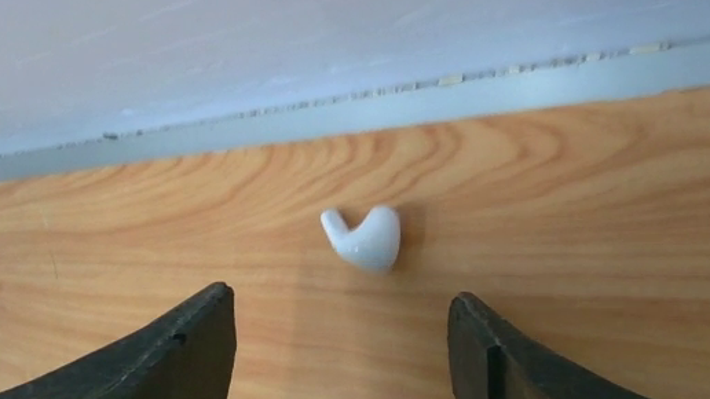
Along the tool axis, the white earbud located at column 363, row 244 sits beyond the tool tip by 0.018m.
